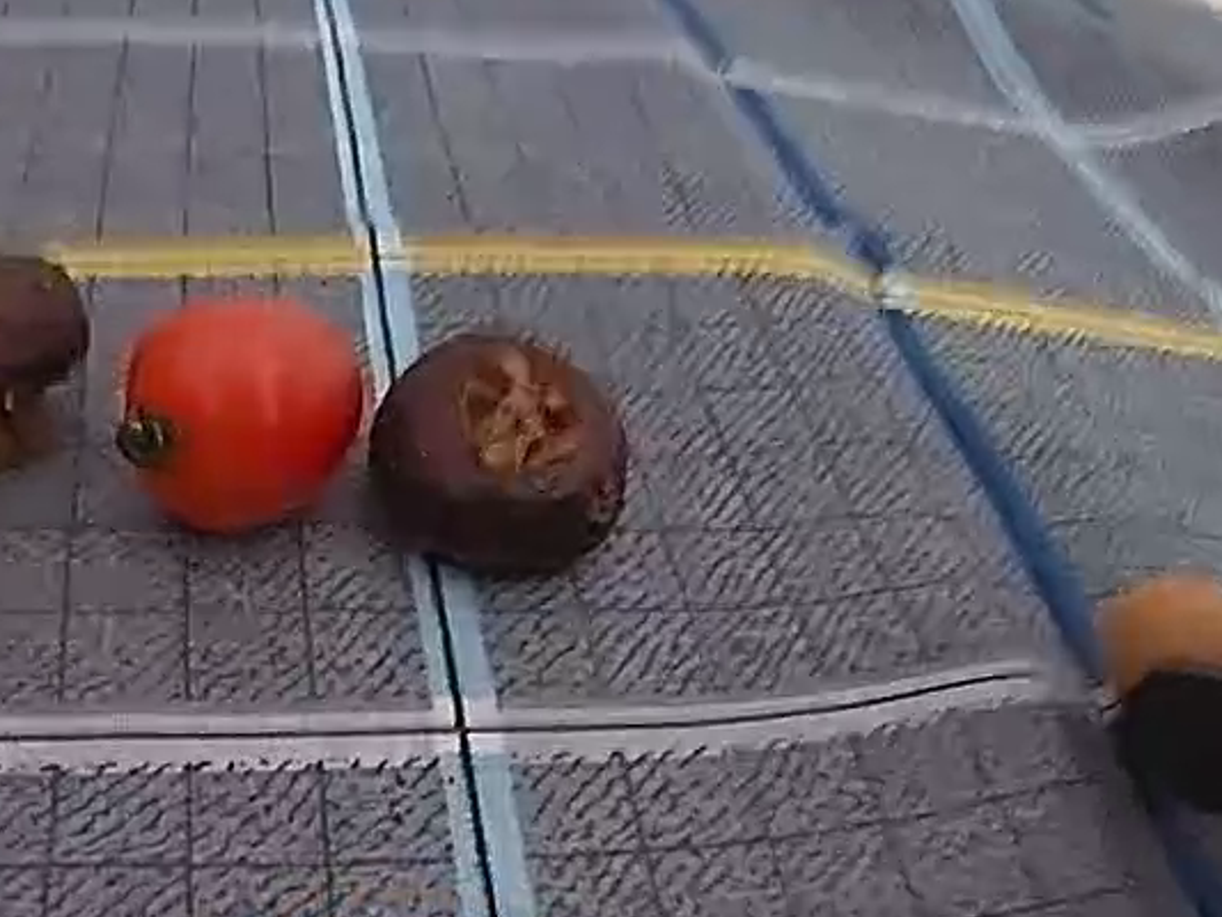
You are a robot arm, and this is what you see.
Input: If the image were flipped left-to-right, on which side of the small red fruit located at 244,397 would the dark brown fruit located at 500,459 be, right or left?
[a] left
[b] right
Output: [a] left
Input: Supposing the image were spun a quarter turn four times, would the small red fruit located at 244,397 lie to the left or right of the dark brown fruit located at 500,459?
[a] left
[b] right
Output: [a] left
